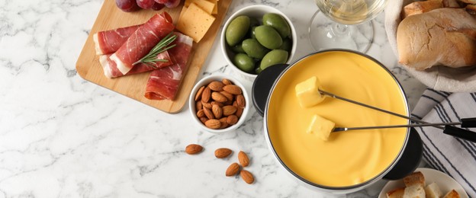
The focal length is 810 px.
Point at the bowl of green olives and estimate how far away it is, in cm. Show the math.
Pixel: (257, 39)
Opposite edges: (224, 55), (292, 24)
Apparent size = sqrt((292 - 224)**2 + (55 - 24)**2) = 75 px
Real size ~ 10.5 cm
Distance from the camera = focal length * real size / apparent size = 810 * 10.5 / 75 = 113.4 cm
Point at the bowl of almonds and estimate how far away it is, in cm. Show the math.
Pixel: (219, 103)
Opposite edges: (189, 98), (249, 109)
Apparent size = sqrt((249 - 189)**2 + (109 - 98)**2) = 61 px
Real size ~ 8.6 cm
Distance from the camera = focal length * real size / apparent size = 810 * 8.6 / 61 = 114.2 cm
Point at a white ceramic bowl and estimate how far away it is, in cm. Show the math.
Pixel: (258, 15)
Opposite edges: (225, 59), (281, 11)
Apparent size = sqrt((281 - 225)**2 + (59 - 11)**2) = 74 px
Real size ~ 10.5 cm
Distance from the camera = focal length * real size / apparent size = 810 * 10.5 / 74 = 114.9 cm
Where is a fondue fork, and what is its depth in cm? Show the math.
Pixel: (377, 109)
Opposite edges: (318, 89), (443, 129)
Apparent size = sqrt((443 - 318)**2 + (129 - 89)**2) = 131 px
Real size ~ 16.2 cm
Distance from the camera = focal length * real size / apparent size = 810 * 16.2 / 131 = 100.2 cm
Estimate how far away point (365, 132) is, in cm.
100.4
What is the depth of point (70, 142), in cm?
120.4
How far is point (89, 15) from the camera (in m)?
1.229
